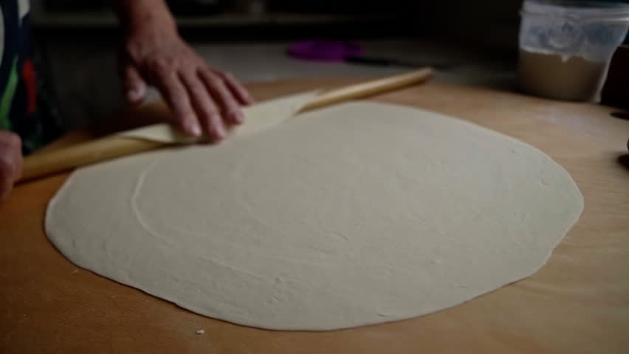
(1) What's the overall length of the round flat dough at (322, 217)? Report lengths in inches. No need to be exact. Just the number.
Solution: 24
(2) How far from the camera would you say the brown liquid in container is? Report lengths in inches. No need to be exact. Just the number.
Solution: 48
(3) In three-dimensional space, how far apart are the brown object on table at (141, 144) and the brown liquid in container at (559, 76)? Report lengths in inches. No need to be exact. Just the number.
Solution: 26
